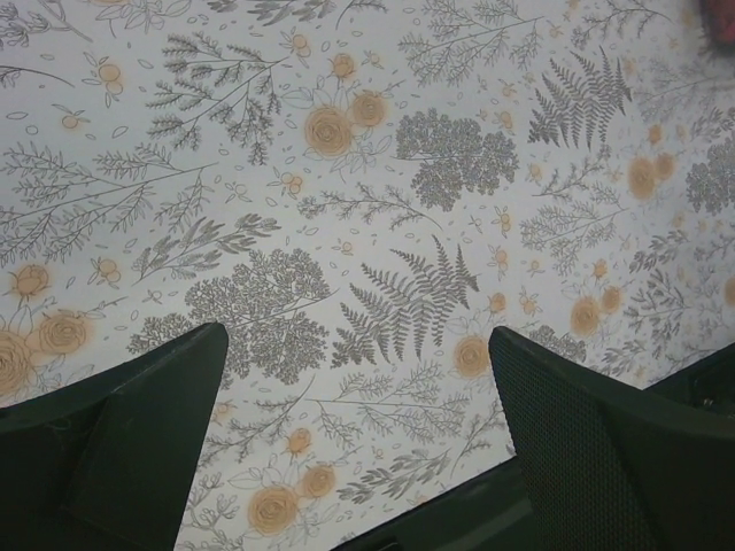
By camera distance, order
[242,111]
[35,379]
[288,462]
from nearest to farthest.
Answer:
1. [35,379]
2. [242,111]
3. [288,462]

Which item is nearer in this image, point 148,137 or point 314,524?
point 148,137

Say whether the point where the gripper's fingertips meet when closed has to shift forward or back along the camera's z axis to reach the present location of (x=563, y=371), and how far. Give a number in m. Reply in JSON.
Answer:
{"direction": "back", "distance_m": 0.049}

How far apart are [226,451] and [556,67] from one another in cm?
46.6

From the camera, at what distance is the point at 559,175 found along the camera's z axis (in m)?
0.452

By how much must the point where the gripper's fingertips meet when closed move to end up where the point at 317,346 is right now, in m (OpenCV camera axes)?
(-0.032, 0.035, 0.214)

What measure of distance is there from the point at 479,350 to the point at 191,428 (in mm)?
342

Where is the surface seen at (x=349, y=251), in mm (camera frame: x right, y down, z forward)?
(-7, -23, 370)

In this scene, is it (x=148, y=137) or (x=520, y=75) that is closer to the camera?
(x=148, y=137)

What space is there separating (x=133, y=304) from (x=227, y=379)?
0.282 ft

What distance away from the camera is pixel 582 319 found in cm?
47.1

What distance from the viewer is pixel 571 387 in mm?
92

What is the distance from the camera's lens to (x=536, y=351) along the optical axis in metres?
0.115

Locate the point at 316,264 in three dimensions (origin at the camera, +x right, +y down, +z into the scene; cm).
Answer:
(-3.3, -1.2, 36.0)

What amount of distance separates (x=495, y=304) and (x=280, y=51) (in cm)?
28.8

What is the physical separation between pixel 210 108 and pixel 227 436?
244 mm

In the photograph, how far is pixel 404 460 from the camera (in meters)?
0.397

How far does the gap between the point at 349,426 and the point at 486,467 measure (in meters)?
0.153

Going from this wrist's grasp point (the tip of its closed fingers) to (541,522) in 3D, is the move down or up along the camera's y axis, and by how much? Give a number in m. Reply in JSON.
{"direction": "down", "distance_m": 0.040}

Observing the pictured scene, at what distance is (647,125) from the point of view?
0.497 m

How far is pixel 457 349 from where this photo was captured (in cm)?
41.3

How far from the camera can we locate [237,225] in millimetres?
336

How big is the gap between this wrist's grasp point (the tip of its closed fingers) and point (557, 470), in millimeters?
72

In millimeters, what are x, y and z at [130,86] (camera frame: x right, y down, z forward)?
(-156, -132, 305)

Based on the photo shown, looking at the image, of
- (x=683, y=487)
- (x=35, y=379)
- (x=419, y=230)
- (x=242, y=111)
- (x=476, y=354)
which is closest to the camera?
(x=683, y=487)

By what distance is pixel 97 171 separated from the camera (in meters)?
0.300
